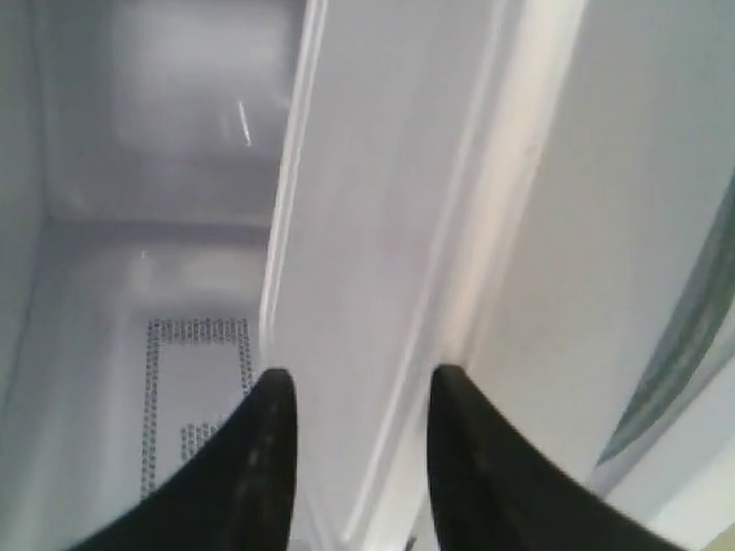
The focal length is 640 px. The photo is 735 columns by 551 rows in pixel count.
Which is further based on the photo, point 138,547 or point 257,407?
point 257,407

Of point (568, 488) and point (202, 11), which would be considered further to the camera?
point (202, 11)

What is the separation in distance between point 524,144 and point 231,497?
0.07m

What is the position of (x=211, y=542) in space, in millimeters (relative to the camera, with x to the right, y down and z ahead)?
(-16, 27, 66)

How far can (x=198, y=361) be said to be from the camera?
329 mm

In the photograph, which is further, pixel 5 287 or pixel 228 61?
pixel 228 61

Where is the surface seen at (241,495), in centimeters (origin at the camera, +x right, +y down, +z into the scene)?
(-1.5, 2.6, 7.7)

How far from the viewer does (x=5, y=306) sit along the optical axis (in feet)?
0.94

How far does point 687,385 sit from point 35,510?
23.7 centimetres

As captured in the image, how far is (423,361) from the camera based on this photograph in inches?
5.13

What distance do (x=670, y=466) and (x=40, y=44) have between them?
341mm

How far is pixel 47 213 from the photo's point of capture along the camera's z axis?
1.193 feet

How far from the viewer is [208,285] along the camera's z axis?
368 mm

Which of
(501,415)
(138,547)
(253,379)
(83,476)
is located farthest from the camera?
(253,379)

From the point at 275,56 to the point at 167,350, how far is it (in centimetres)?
17.5

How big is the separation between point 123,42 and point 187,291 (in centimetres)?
13.9

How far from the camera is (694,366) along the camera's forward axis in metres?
0.15

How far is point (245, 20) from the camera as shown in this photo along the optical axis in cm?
34.8

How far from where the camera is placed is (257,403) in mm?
100

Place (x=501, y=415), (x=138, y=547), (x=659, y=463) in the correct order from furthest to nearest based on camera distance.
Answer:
1. (x=659, y=463)
2. (x=501, y=415)
3. (x=138, y=547)

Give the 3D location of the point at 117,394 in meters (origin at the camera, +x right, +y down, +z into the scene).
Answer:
(-0.117, 0.056, 0.303)

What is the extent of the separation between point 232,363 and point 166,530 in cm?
26.8

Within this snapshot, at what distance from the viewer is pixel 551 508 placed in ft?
0.24
